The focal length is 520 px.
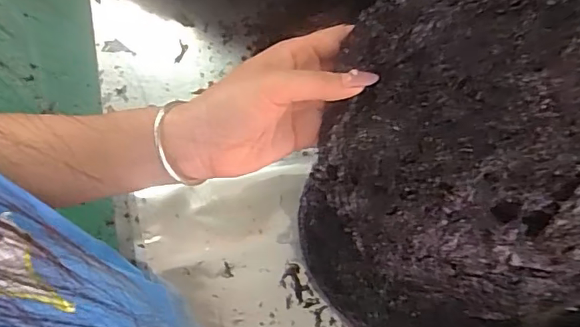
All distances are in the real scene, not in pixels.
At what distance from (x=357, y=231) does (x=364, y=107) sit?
0.085m

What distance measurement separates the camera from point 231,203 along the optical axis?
0.500 metres

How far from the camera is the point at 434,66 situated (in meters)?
0.330

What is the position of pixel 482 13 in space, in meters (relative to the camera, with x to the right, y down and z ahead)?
(0.109, -0.085, 0.311)

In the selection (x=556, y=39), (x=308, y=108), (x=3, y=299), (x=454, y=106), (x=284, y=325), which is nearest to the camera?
(x=3, y=299)

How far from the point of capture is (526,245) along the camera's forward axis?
0.331 m

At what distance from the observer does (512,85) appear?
0.312 meters

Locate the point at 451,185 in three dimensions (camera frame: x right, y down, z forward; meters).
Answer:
(0.101, 0.014, 0.335)

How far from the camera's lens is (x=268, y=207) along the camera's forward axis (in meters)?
0.502

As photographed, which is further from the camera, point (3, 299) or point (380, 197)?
point (380, 197)

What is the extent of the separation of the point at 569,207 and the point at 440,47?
121mm

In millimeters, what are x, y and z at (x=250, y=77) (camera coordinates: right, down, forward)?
(-24, -52, 322)

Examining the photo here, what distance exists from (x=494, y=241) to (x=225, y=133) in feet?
0.600

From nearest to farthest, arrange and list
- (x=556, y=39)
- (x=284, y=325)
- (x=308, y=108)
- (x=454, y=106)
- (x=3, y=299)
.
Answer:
(x=3, y=299)
(x=556, y=39)
(x=454, y=106)
(x=308, y=108)
(x=284, y=325)

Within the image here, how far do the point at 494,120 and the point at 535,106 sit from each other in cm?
2.3

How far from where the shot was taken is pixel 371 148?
1.152 feet

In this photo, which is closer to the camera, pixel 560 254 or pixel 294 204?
pixel 560 254

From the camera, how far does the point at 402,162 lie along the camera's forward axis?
347 millimetres

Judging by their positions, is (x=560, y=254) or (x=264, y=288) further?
(x=264, y=288)

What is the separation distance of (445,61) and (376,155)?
0.072 meters

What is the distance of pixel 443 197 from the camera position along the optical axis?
339mm

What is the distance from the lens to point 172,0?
57.7 cm

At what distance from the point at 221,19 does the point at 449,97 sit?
1.056ft
